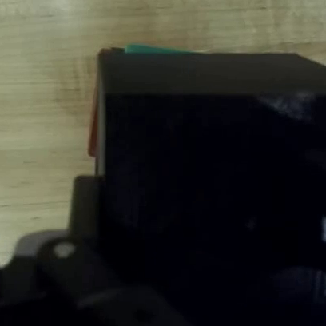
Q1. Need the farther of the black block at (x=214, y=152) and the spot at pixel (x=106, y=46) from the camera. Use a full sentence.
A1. From the camera's viewpoint, the farther of the black block at (x=214, y=152) and the spot at pixel (x=106, y=46) is the spot at pixel (x=106, y=46).

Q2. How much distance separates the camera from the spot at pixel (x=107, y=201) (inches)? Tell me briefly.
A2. The depth of the spot at pixel (x=107, y=201) is 5in.

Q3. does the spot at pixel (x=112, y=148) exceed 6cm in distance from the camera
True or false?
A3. true

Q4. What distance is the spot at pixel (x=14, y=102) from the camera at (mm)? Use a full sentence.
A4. The distance between the lens and the spot at pixel (x=14, y=102) is 340mm.

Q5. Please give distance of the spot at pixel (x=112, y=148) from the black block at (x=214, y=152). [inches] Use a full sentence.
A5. The segment joining the spot at pixel (x=112, y=148) and the black block at (x=214, y=152) has a length of 1in.

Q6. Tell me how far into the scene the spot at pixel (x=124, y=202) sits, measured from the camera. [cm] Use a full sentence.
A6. Seen from the camera, the spot at pixel (x=124, y=202) lies at a depth of 14cm.

